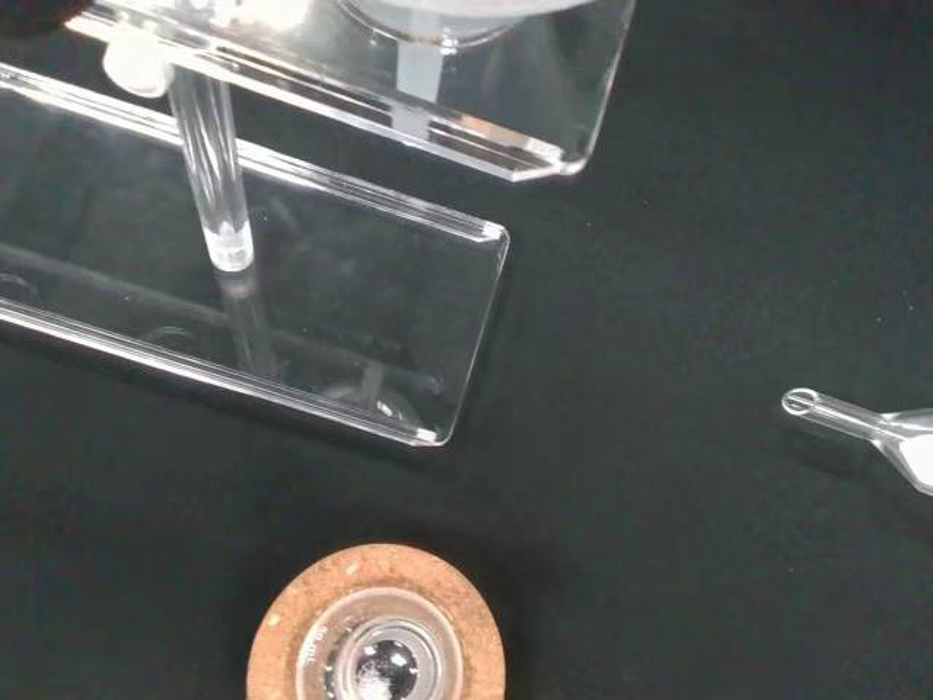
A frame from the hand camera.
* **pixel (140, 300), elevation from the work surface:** 0 centimeters.
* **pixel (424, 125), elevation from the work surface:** 17 centimeters.
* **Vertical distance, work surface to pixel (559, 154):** 18 centimeters.
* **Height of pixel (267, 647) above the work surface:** 2 centimeters.
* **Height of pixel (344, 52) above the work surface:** 18 centimeters.
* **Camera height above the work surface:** 32 centimeters.
